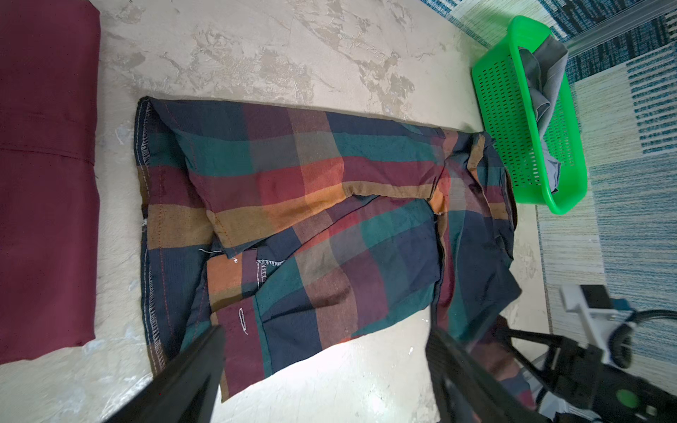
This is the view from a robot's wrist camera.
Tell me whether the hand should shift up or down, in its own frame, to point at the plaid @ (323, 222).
down
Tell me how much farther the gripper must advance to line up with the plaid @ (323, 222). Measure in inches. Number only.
7.2
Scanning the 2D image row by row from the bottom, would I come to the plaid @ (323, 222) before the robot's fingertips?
no
